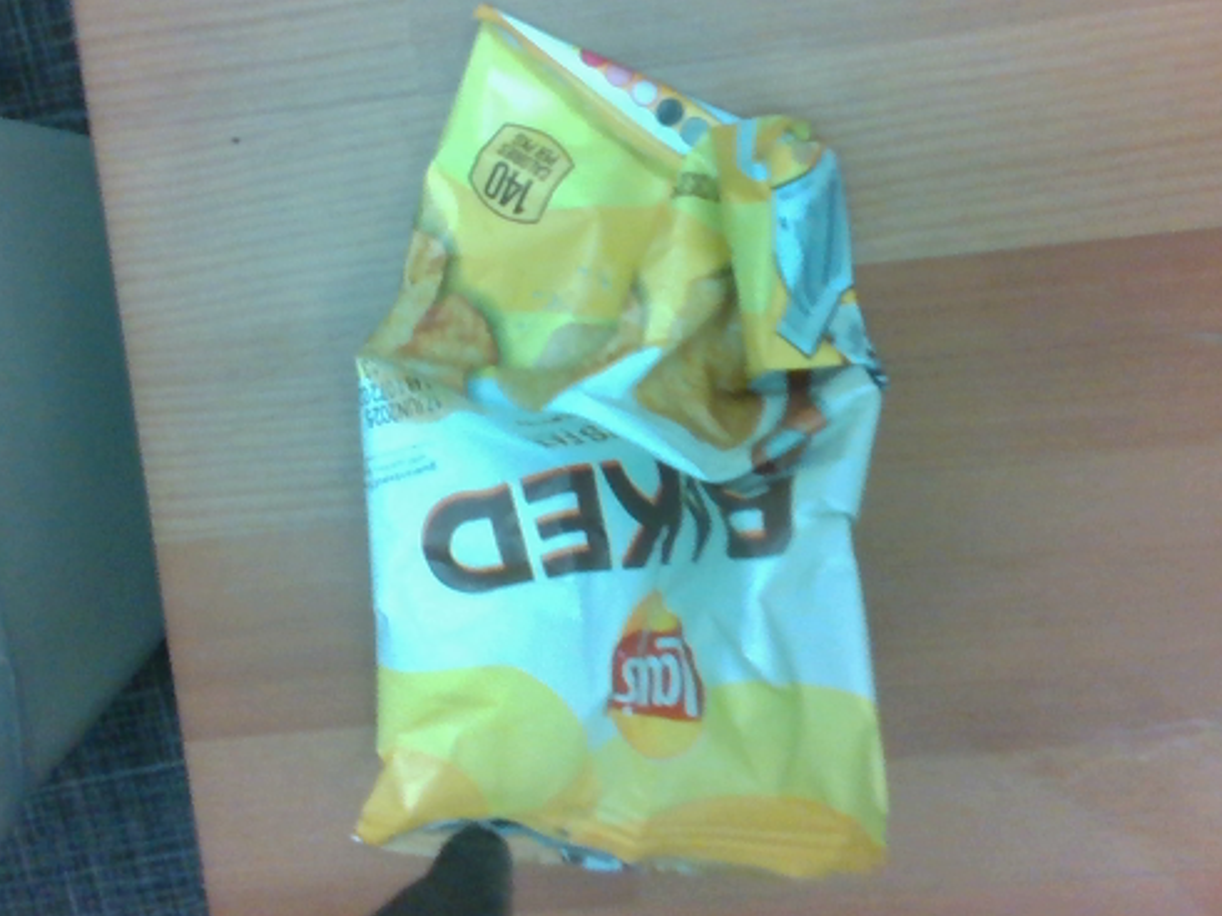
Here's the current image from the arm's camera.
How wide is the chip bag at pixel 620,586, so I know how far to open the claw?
91mm
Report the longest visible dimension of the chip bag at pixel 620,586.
139mm
